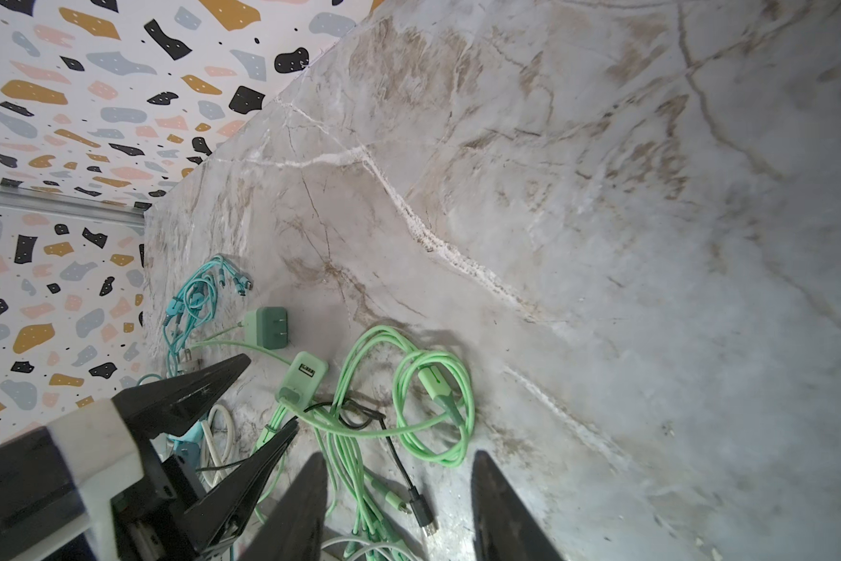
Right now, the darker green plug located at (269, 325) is 27 cm from the gripper tips.
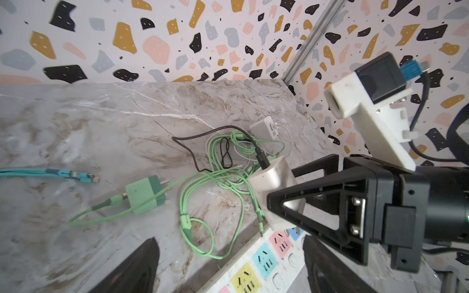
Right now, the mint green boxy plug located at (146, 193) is 19 cm from the gripper tips.
